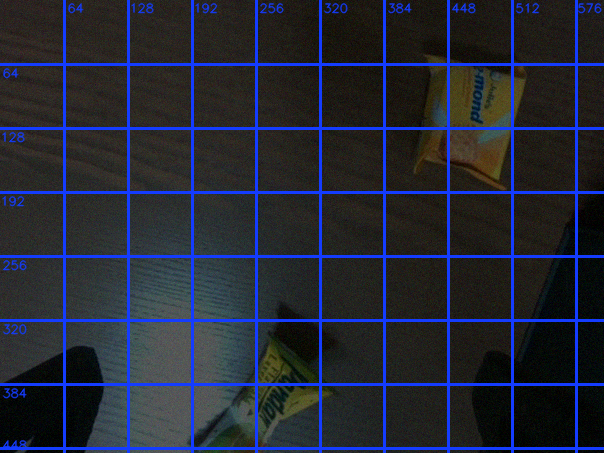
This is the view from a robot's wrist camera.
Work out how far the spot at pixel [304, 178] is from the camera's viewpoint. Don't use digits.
twenty-seven centimetres
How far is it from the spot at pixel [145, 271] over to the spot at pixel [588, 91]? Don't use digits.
thirty-one centimetres
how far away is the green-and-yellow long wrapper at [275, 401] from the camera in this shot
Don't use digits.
twenty-five centimetres
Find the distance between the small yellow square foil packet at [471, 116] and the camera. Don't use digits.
twenty-four centimetres
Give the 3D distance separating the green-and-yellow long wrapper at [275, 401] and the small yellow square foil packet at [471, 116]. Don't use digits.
twenty-one centimetres
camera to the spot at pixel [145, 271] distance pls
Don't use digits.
twenty-seven centimetres
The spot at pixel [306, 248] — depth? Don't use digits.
twenty-seven centimetres
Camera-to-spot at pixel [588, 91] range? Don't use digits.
twenty-seven centimetres
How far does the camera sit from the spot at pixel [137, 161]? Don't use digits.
twenty-six centimetres
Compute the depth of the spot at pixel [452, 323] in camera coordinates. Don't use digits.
twenty-nine centimetres
